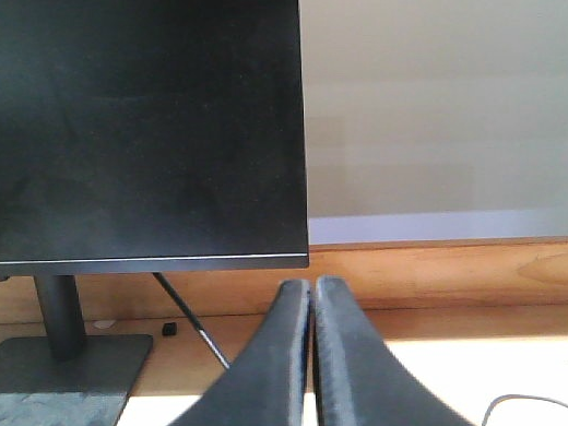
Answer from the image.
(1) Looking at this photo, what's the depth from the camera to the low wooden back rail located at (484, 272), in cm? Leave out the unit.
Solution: 64.1
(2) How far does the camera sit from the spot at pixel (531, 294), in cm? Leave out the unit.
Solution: 65.1
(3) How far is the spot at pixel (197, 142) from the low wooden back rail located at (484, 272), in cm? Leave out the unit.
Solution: 39.8
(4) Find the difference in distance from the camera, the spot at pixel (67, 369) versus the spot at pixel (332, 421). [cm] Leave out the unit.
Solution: 51.0
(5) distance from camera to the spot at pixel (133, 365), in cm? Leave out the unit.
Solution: 58.7
